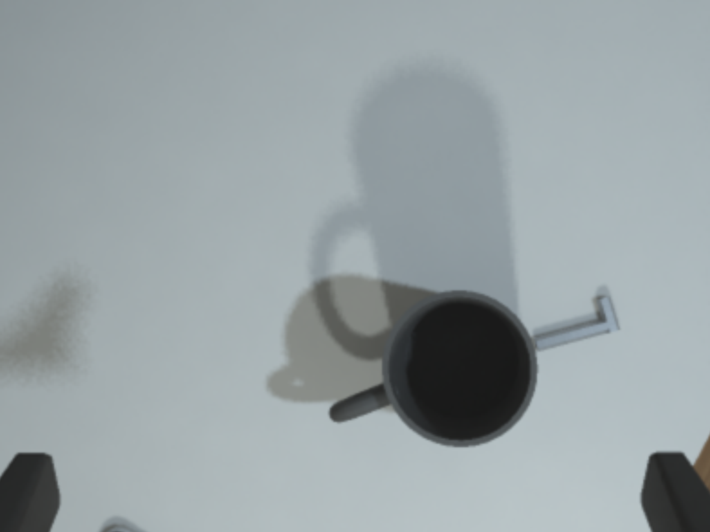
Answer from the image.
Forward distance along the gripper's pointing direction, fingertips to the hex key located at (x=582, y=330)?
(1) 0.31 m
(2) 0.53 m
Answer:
1
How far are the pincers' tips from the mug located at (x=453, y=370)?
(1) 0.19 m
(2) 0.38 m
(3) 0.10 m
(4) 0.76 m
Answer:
2
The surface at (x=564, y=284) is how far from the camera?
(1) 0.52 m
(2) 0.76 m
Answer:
1
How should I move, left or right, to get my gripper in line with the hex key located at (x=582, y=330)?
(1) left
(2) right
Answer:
2
